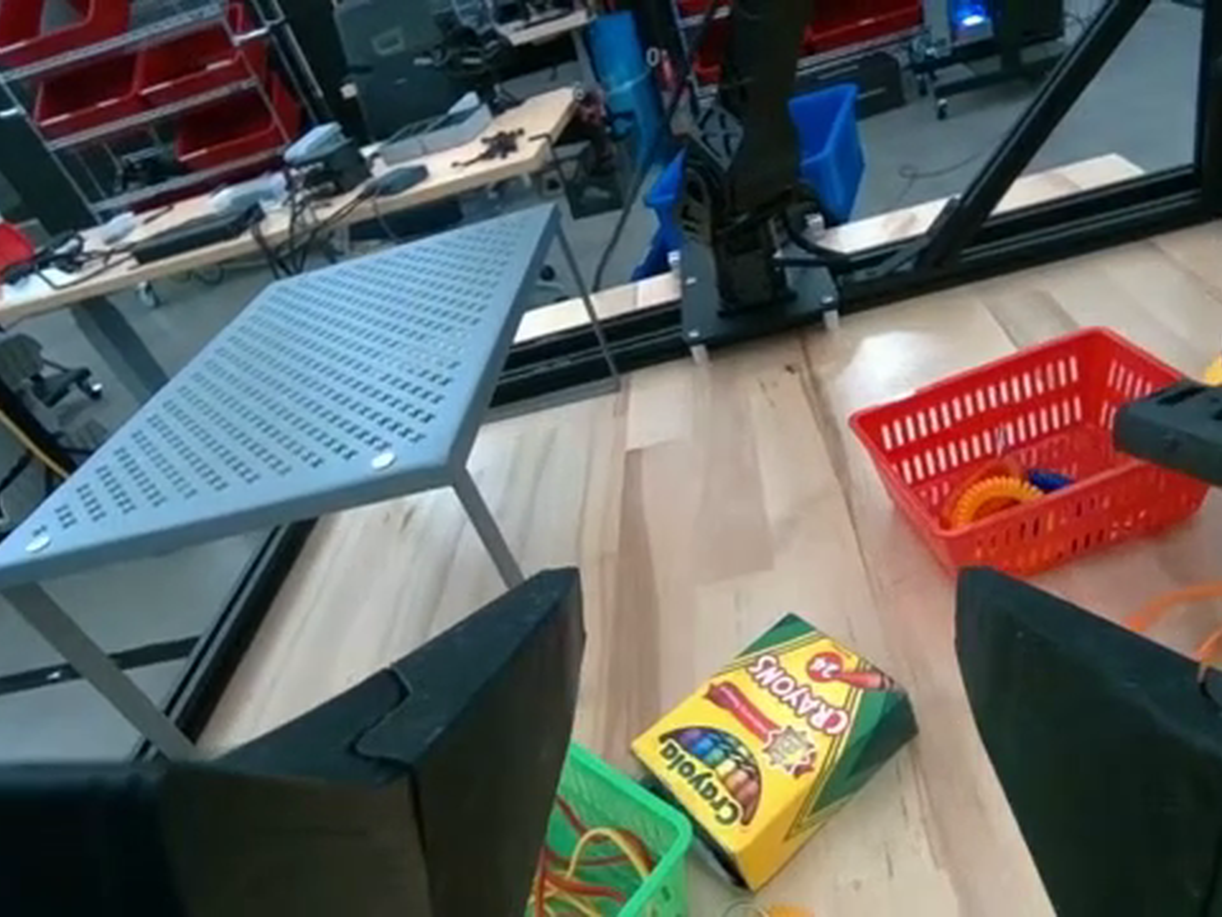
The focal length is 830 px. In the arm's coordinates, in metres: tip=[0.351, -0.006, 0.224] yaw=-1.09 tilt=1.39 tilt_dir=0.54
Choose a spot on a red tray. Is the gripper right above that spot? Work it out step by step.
Red tray: at (1024, 408)
Spot straight below the gripper: below the picture
Offset right in the picture ~ 0.121 m
Offset up in the picture ~ 0.331 m
Picture right, in the arm's axes = (cos(yaw), sin(yaw)) = (cos(-1.09), sin(-1.09)) = (0.462, -0.887)
Picture up, in the arm's axes = (-sin(yaw), cos(yaw)) = (0.887, 0.462)
Move = offset right * picture right + offset up * picture up = 0.121 * (0.462, -0.887) + 0.331 * (0.887, 0.462) = (0.349, 0.046) m
Goal = tip + move = (0.351, -0.006) + (0.349, 0.046) = (0.700, 0.040) m
Distance to move = sqrt(0.349**2 + 0.046**2) = 0.352 m
Lined up (within 0.02 m)? 0.352 >= 0.02, so no
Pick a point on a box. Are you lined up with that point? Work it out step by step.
Box: at (785, 729)
Spot straight below the gripper: below the picture
Offset right in the picture ~ -0.035 m
Offset up in the picture ~ 0.148 m
Picture right, in the arm's axes = (cos(yaw), sin(yaw)) = (cos(-1.09), sin(-1.09)) = (0.462, -0.887)
Picture up, in the arm's axes = (-sin(yaw), cos(yaw)) = (0.887, 0.462)
Move = offset right * picture right + offset up * picture up = -0.035 * (0.462, -0.887) + 0.148 * (0.887, 0.462) = (0.115, 0.099) m
Goal = tip + move = (0.351, -0.006) + (0.115, 0.099) = (0.466, 0.093) m
Distance to move = sqrt(0.115**2 + 0.099**2) = 0.152 m
Lined up (within 0.02 m)? 0.152 >= 0.02, so no
